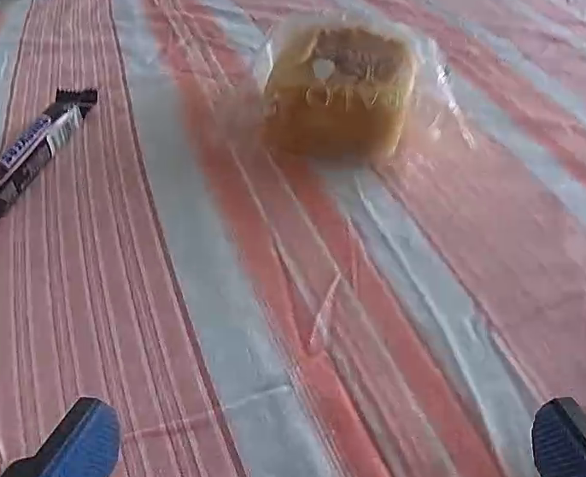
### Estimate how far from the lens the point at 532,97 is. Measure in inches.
13 inches

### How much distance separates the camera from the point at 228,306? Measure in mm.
203 millimetres

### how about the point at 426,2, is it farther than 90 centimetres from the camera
nope

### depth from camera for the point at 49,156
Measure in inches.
10 inches

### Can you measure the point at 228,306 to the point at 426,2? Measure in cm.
39 centimetres

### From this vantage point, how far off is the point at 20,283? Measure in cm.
21 centimetres

